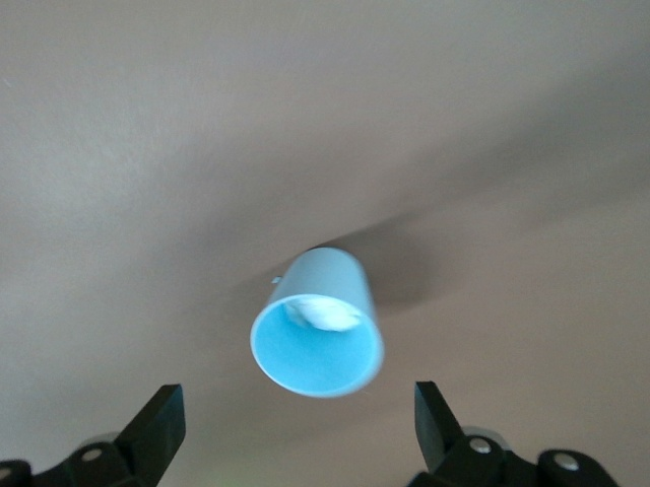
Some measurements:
less depth (the point at 89,447 vs the point at 380,64)	The point at 89,447.
